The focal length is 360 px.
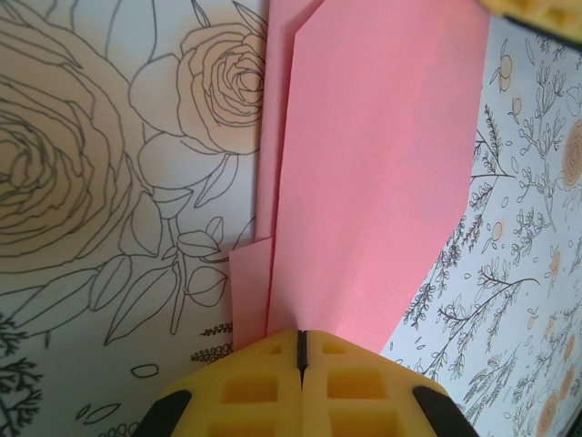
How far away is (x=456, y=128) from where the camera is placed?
0.408 ft

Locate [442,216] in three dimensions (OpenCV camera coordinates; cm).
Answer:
(5.4, -0.1, 12.9)

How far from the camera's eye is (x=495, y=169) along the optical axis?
14.9cm

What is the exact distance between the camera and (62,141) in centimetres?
5.7

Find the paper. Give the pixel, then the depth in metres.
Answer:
(382, 164), 0.103 metres

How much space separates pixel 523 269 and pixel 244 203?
17.5cm

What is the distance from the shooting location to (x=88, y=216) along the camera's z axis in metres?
0.061

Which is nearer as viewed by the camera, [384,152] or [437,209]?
[384,152]

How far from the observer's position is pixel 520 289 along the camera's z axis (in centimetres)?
19.0

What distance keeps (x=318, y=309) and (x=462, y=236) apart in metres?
0.077

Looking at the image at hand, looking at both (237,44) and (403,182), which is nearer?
(237,44)

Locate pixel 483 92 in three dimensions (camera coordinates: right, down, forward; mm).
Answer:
(71, -48, 133)

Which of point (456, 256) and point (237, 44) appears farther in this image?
point (456, 256)

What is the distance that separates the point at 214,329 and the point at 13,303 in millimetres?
38

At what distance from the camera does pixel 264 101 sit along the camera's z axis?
0.077 meters

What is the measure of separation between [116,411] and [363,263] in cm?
7.1

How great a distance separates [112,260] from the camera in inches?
2.54

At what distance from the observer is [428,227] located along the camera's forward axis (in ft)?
0.411
